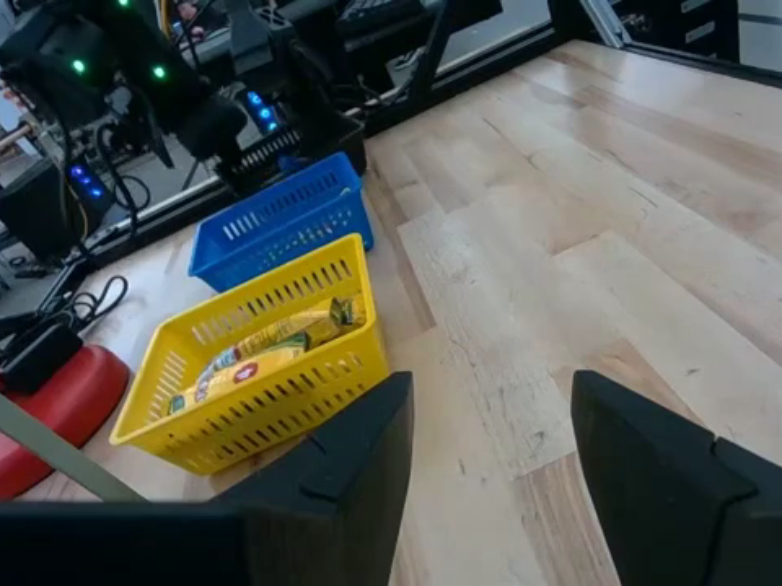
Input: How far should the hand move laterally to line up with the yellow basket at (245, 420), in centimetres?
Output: left by 12.1 cm
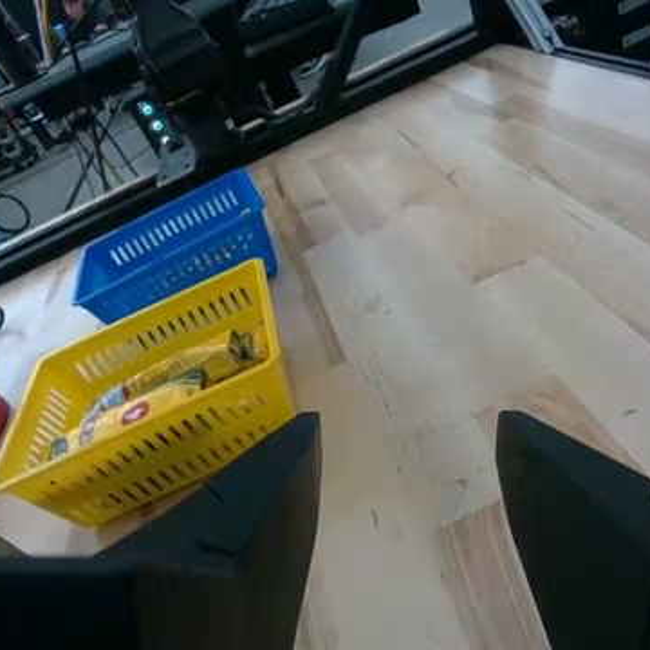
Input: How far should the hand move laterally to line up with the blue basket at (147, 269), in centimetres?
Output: left by 15.9 cm
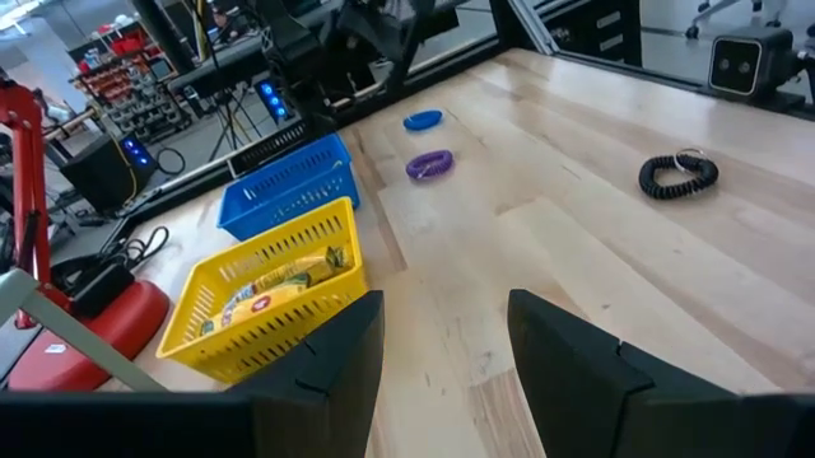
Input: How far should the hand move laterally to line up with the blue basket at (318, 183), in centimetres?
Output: left by 10.6 cm
